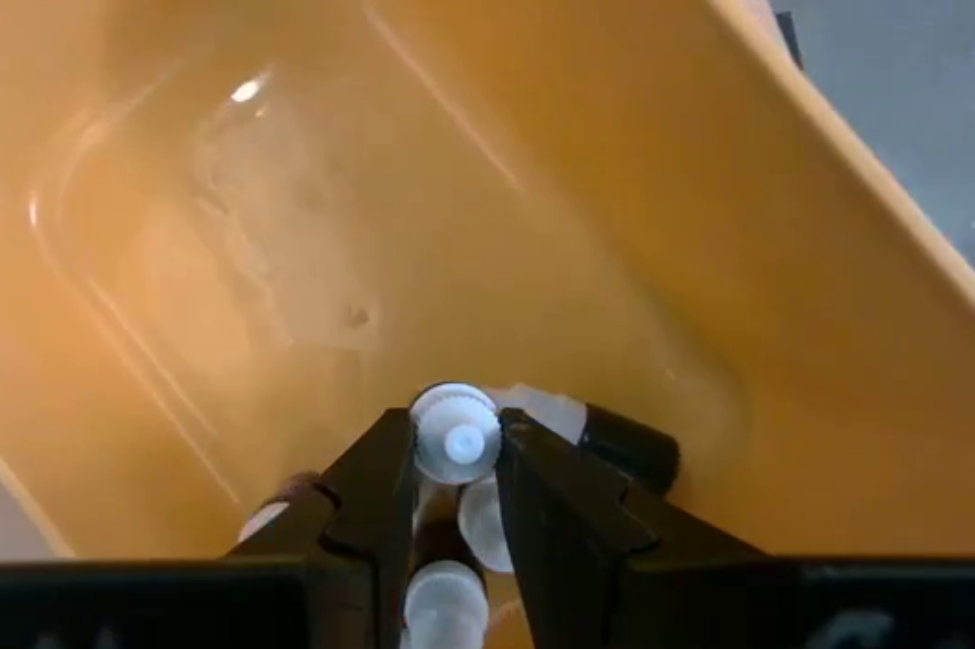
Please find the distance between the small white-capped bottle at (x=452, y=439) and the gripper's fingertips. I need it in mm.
7 mm.
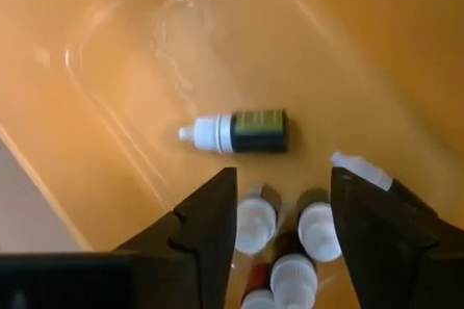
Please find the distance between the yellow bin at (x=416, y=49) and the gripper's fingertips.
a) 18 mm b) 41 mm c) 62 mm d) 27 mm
c
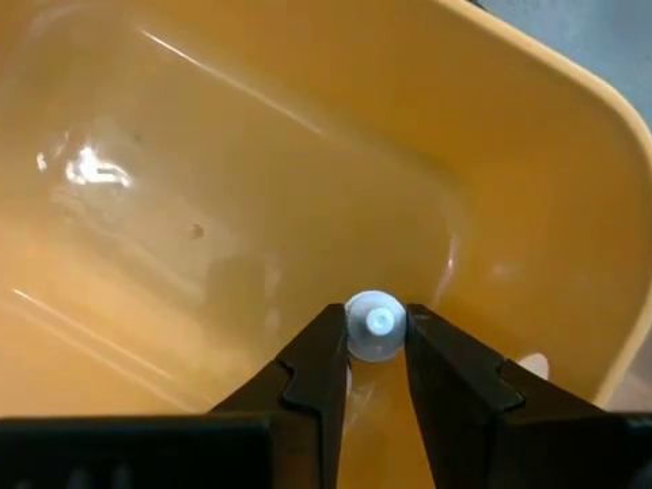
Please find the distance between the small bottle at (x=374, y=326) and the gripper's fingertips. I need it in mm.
7 mm.
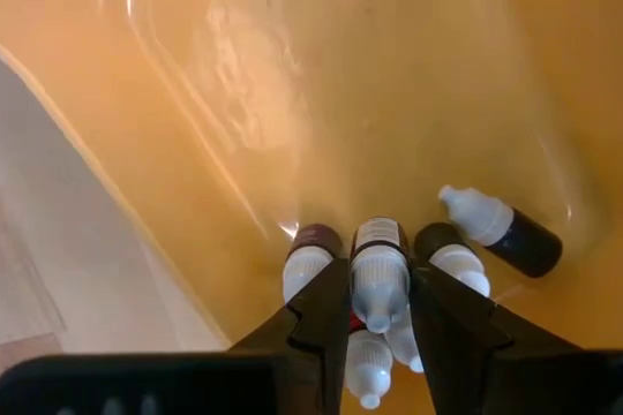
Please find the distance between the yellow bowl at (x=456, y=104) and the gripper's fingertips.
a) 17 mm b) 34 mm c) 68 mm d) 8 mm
c
